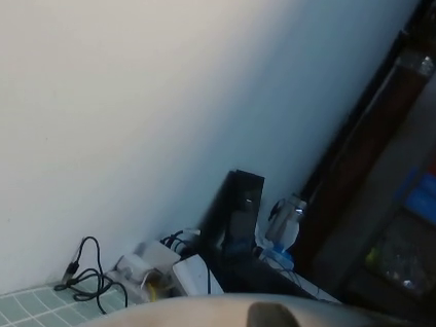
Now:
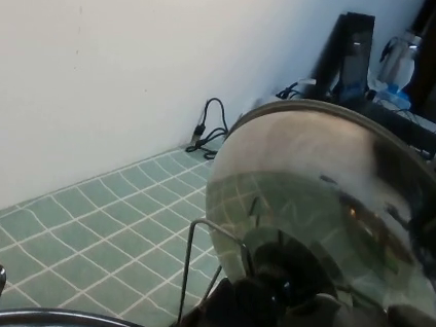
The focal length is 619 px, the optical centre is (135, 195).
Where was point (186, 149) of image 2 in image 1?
[55, 287]
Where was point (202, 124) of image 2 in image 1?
[75, 262]
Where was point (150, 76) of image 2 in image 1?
[13, 207]
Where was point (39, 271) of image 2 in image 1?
out of view
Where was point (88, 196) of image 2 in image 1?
out of view
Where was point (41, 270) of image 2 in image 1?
out of view
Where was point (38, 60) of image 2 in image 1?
out of view
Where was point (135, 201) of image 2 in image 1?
out of view
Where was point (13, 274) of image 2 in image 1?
out of view
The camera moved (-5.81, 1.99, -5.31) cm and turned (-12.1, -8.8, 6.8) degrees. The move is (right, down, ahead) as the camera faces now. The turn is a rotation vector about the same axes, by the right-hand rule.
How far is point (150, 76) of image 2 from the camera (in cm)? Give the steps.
Same point in image 1: (13, 207)
Lens distortion: small
Corrected for the turn = (13, 207) rotated by (12.1, 8.8, -6.8) degrees = (103, 85)
Disparity in x = 103 - 150 = -47 px
Pixels from centre = 103 - 135 = -32 px
Depth = (focal length · move right - pixels from centre · move ahead) / disparity = (619 · (-5.81) - (-32) · (-5.31)) / (-47) = (-3596.39 - 169.92) / (-47) = -3766.31 / (-47) = 80.1 cm
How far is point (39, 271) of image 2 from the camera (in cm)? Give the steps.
Same point in image 1: out of view, so can't triangulate
Depth by eye ≈ 61.9 cm
